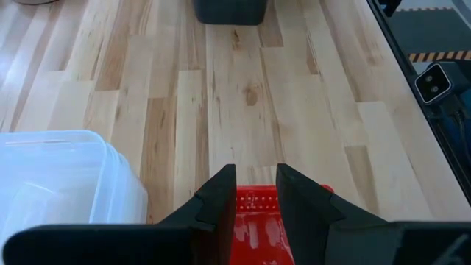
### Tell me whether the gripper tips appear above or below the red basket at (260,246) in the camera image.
above

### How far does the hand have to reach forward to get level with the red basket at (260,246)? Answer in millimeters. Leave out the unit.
108

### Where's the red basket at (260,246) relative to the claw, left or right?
right

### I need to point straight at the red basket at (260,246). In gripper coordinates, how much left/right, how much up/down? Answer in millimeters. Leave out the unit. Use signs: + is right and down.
(16, 150)

